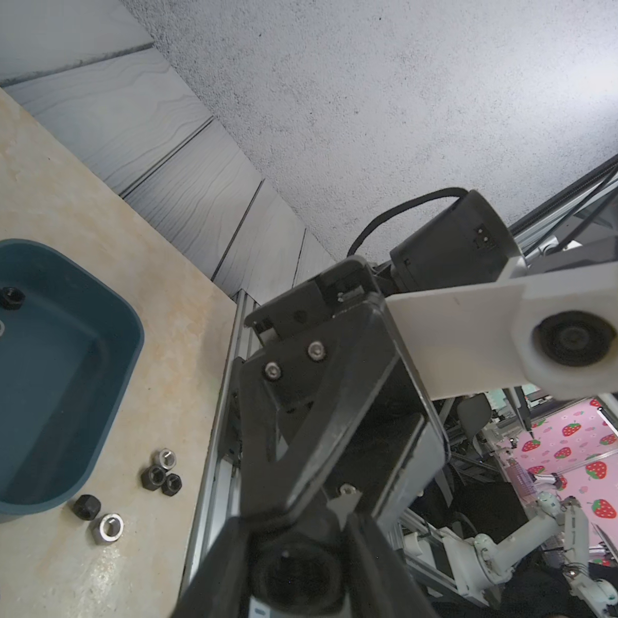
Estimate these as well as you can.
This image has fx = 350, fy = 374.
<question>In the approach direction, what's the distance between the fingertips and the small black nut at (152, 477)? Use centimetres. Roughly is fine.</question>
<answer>22 cm</answer>
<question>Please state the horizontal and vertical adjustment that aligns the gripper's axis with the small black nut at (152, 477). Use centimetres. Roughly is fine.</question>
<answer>16 cm left and 24 cm down</answer>
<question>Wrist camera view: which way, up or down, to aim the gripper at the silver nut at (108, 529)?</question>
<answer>down</answer>
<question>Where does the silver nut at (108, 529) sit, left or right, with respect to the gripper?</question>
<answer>left</answer>
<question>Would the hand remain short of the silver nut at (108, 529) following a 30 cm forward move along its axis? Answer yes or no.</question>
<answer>no</answer>
